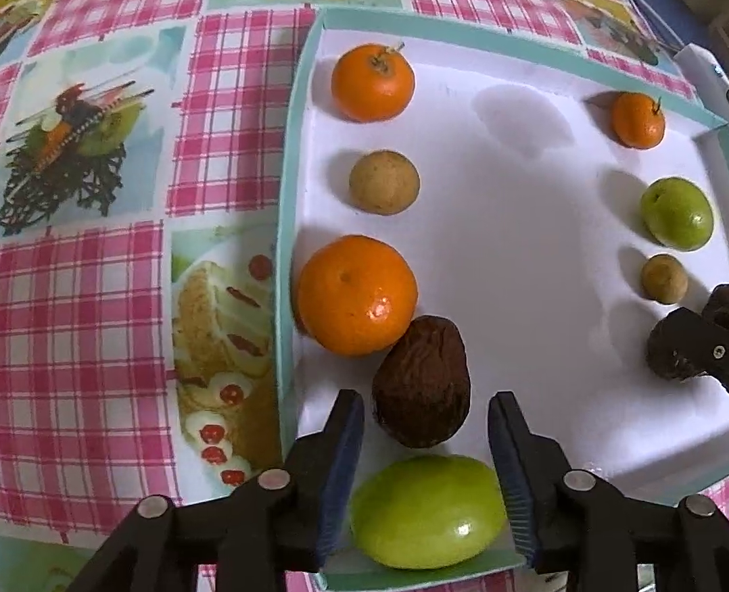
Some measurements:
Does the spot at (725, 25) sit beyond the 10 cm mark from the camera? Answer yes or no. Yes
Which of the spot at (696, 84) and the spot at (387, 457) is at the greater distance from the camera? spot at (696, 84)
Which would the camera see as farther away: the spot at (111, 367) or the spot at (444, 479)? spot at (111, 367)
The spot at (696, 84) to the spot at (406, 424), how far? I need it in centimeters. 38.0
Given the spot at (537, 36) and the spot at (406, 424), return the one farther from the camera. spot at (537, 36)
The spot at (537, 36) to the spot at (111, 367), how far? I need it in centimeters. 29.1
How long would a straight line from the spot at (387, 457) to the spot at (444, 479) be? I need it in centimeters. 3.1
